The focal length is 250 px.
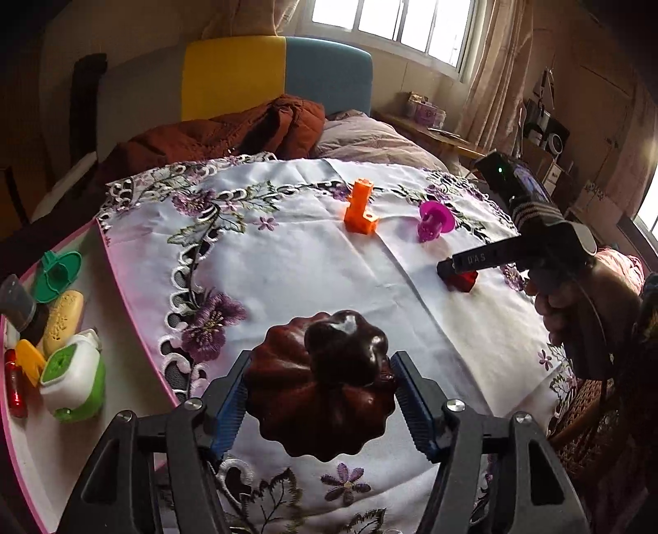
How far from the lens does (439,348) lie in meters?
0.199

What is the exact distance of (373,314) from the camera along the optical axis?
0.711 ft

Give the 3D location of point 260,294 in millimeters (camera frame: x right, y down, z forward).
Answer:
(-54, 6, 210)

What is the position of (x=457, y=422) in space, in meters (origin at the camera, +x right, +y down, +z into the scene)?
(0.041, 0.042, 0.062)

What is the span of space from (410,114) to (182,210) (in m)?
1.389

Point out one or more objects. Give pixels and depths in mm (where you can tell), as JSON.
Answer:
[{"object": "glossy dark-brown ribbed pumpkin-shaped ornament", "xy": [325, 386], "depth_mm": 92}, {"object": "red translucent capsule", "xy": [17, 388]}, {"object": "white-and-green container", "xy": [74, 378]}, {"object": "pale yellow perforated case", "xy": [64, 321]}, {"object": "dark cylinder", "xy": [19, 306]}]

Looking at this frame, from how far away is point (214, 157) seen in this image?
1.690ft

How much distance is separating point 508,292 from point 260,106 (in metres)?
0.792

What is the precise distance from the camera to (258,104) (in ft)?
2.342

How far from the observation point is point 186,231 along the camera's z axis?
10.30 inches

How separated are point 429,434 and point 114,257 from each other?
0.317 meters

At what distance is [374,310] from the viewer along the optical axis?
220mm

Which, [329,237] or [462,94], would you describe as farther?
[462,94]

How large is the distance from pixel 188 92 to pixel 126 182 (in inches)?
24.03

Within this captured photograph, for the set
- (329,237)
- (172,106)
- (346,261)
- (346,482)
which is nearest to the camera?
(346,482)

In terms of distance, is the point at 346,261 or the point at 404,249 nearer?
the point at 346,261

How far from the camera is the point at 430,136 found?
83.3cm

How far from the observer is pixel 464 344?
205 millimetres
